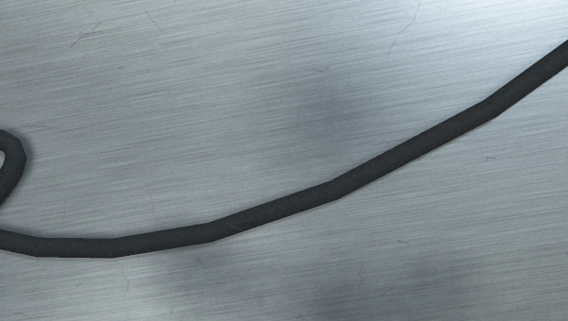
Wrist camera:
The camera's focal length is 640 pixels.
Straight-line distance, point x=559, y=298 to point x=132, y=14? Measure in cm. Number only.
Answer: 13.5
How far away from the viewer does point x=112, y=280 sit? Measure in cm. Number only.
Answer: 17.6
Judging from the image, how far is point x=415, y=2 from point x=186, y=109? Measure in cm. Number only.
Answer: 6.5
